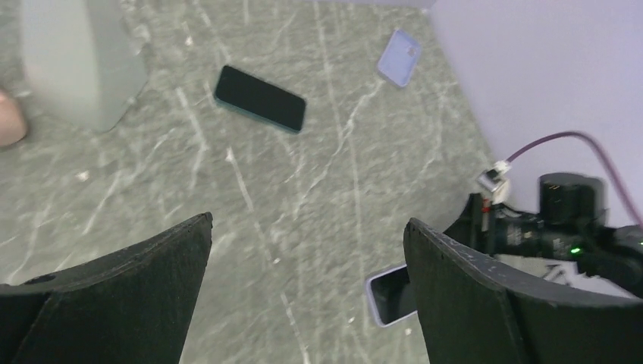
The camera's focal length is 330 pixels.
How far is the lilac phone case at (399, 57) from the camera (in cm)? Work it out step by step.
Physical size ≈ 8.1 cm
Edge pixels: (384, 50), (415, 66)
Size in pixels = √((415 - 384)² + (66 - 50)²) = 35 px
Depth = focal length × physical size / size in pixels = 330 × 8.1 / 35 = 76.4 cm
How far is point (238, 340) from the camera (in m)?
0.403
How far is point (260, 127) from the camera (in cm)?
51.1
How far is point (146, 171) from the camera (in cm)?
41.6
